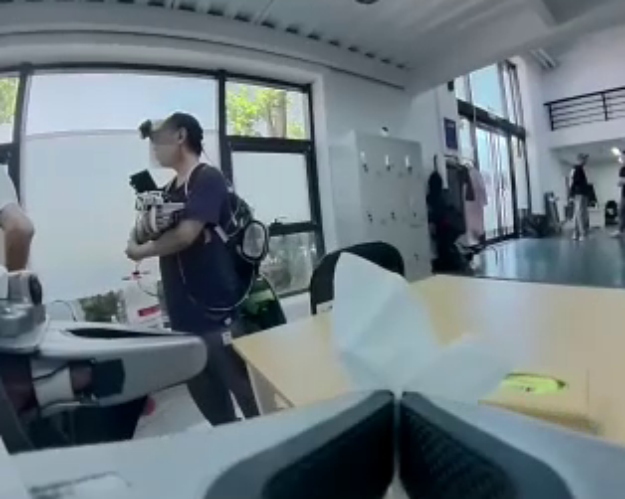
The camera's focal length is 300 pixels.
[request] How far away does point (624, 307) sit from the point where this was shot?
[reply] 1.8 feet.
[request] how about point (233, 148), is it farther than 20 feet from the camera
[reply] Nope.
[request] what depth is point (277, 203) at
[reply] 9.4 feet.
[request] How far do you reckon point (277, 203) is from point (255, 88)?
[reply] 3.6 feet.
